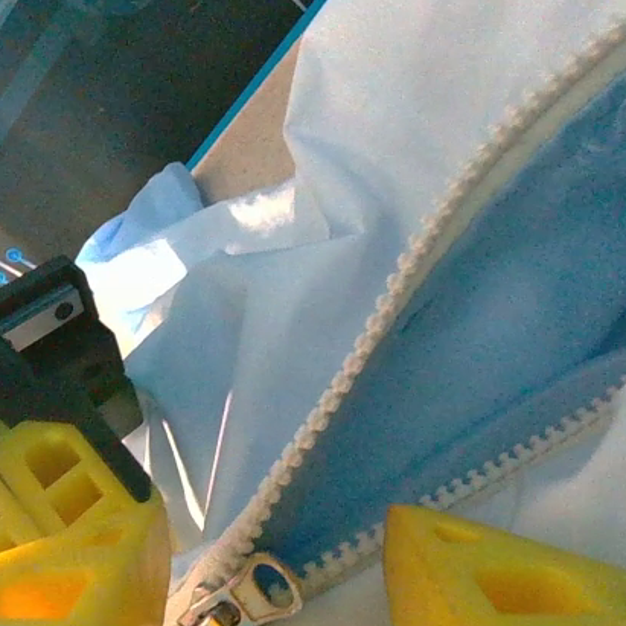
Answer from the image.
Input: What lateral offset do the fingertips have to make up to be aligned with the zipper teeth seen at x=236, y=542?
Output: left by 7 millimetres
Input: Which way, and how far, should the hand shift sideways to be centered on the metal zipper slider seen at x=262, y=593?
Output: left by 2 millimetres
Input: How far ahead of your fingertips is the zipper teeth seen at x=236, y=542, counting only the way the gripper faces?
Output: approx. 7 millimetres
